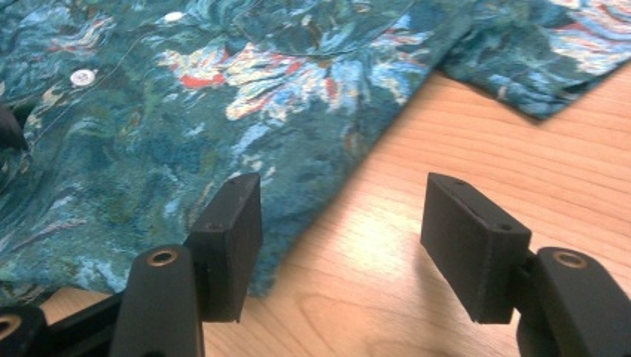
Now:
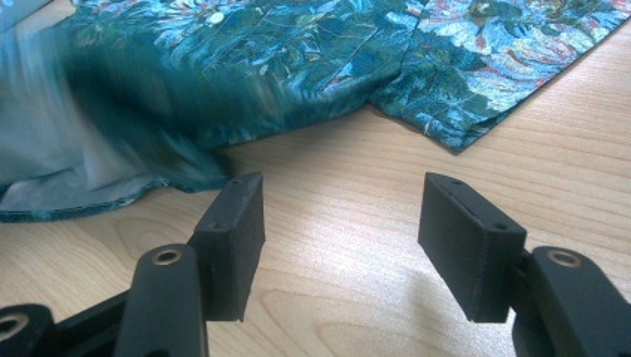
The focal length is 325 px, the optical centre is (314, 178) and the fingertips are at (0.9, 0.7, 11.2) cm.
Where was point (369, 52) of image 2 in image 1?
[429, 4]
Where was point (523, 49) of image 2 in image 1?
[618, 4]
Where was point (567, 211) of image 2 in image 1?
out of view
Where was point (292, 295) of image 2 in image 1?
[337, 302]
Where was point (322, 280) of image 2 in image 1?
[374, 288]
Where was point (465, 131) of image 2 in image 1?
[553, 95]
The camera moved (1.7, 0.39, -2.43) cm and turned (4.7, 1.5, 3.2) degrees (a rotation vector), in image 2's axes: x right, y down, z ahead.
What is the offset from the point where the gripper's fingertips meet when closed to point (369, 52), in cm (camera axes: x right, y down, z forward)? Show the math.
Match in image 1: (429, 4)
Lens distortion: small
Without the rotation = (429, 4) rotated by (-4.7, -1.5, -3.2) degrees = (407, 33)
Disparity in x = 407 - 369 = 38 px
Pixels from centre = 407 - 314 = 93 px
Depth = (focal length * move right - pixels from centre * move ahead) / disparity = (325 * 1.7 - 93 * (-2.43)) / 38 = (552.5 - (-225.99)) / 38 = 778.49 / 38 = 20.5 cm
Right of the camera = (x - centre x) * depth / focal length = (369 - 314) * 20.5 / 325 = 3.5 cm
Down from the camera = (y - centre y) * depth / focal length = (52 - 178) * 20.5 / 325 = -7.9 cm
Offset = (right, down, depth) - fingertips = (3.5, -7.9, 20.5) - (0.9, 0.7, 11.2) = (2.6, -8.6, 9.3) cm
Between the fingers? no
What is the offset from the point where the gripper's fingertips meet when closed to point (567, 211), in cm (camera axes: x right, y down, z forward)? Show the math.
Match in image 1: out of view, so can't triangulate
Depth by eye ~ 13.1 cm
Right of the camera = (x - centre x) * depth / focal length = (567 - 314) * 13.1 / 325 = 10.2 cm
Down from the camera = (y - centre y) * depth / focal length = (211 - 178) * 13.1 / 325 = 1.3 cm
Offset = (right, down, depth) - fingertips = (10.2, 1.3, 13.1) - (0.9, 0.7, 11.2) = (9.3, 0.6, 1.9) cm
Between the fingers? no
